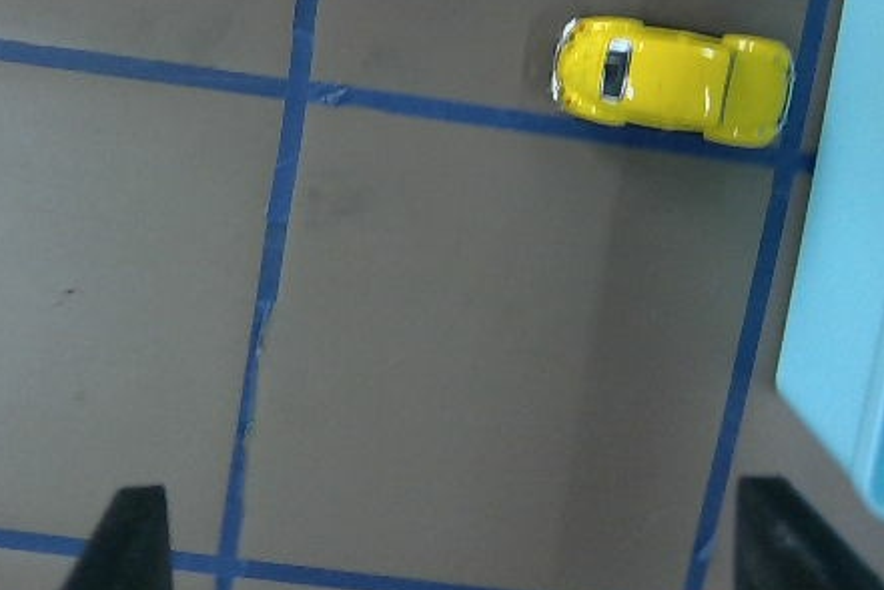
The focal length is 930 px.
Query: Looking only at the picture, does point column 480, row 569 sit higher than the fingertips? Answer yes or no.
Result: no
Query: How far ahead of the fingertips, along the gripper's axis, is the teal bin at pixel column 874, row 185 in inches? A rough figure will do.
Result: ~9 inches
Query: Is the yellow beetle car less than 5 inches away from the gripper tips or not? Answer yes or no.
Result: no
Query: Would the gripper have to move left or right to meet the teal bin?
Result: right
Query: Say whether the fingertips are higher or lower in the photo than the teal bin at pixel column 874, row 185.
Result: lower
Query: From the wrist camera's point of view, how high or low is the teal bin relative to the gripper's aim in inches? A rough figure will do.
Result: up by 1 inch
